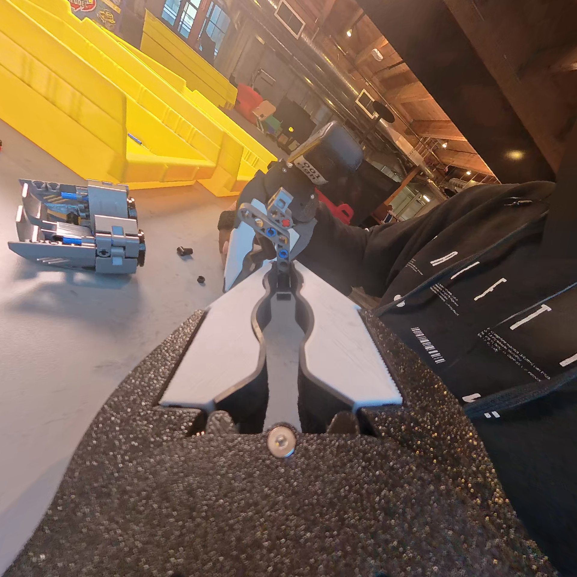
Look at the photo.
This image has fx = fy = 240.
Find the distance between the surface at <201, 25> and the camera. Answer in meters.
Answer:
The depth is 3.928 m.
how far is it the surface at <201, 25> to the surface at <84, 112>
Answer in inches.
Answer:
Close to 223.5 in.
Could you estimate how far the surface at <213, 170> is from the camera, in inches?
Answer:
About 16.0 in from the camera.
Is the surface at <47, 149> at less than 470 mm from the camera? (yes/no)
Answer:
Yes.
